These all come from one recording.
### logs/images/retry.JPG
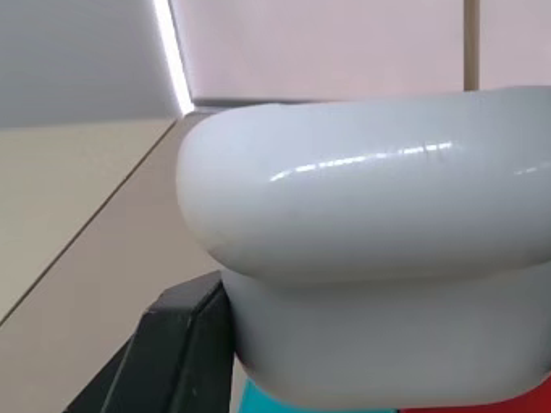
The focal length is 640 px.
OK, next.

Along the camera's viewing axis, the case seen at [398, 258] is 7.4 cm out.
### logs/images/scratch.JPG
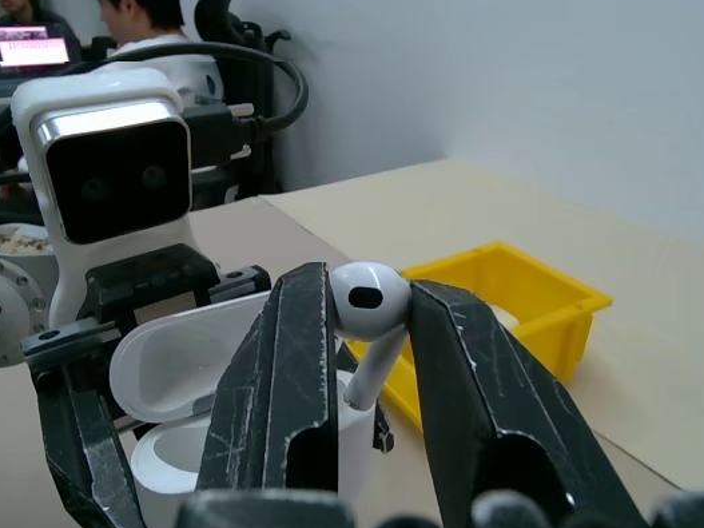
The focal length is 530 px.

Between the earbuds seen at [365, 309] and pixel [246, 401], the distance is 3.6 cm.
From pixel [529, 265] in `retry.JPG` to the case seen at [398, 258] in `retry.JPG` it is 1.7 cm.
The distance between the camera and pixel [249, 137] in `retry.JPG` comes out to 7.9 cm.
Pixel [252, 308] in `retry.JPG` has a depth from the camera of 8.7 cm.
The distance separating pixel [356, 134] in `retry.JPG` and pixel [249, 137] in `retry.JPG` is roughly 1.3 cm.
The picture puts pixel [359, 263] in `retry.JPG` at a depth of 7.5 cm.
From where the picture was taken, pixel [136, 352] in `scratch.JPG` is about 13.6 cm away.
